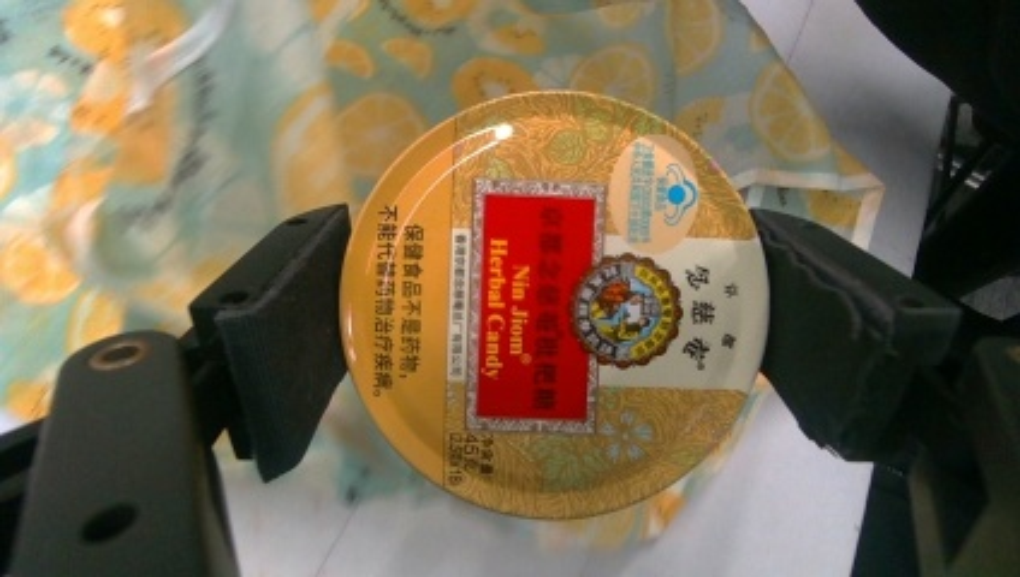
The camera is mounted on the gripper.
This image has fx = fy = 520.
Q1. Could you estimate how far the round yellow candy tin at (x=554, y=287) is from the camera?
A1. The distance from the camera to the round yellow candy tin at (x=554, y=287) is 7.7 cm.

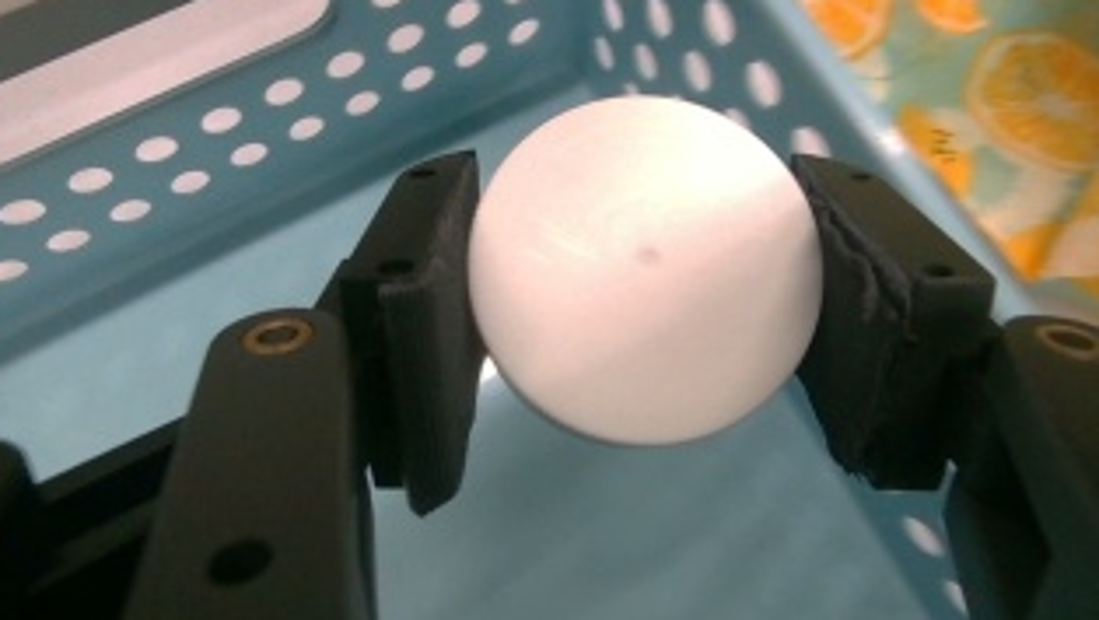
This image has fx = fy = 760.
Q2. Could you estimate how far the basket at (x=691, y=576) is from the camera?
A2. The distance from the camera to the basket at (x=691, y=576) is 17.6 cm.

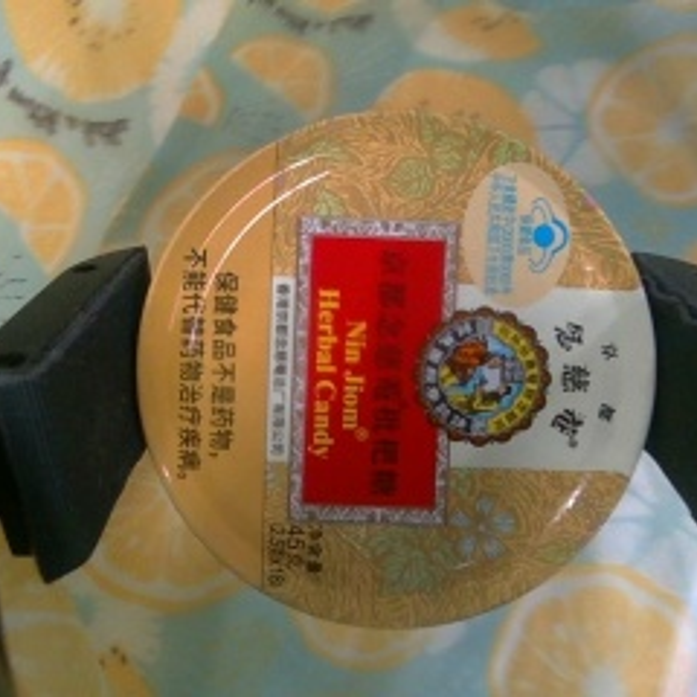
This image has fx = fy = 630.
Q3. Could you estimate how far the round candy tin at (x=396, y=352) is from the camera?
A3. The distance from the camera to the round candy tin at (x=396, y=352) is 7.7 cm.

